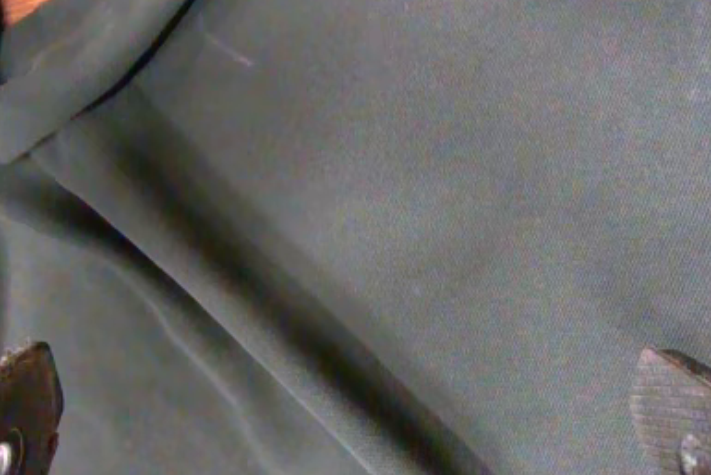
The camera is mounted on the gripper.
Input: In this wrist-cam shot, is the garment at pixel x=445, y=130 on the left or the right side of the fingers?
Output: Right
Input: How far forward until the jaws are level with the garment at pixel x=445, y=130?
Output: Approx. 9.7 cm
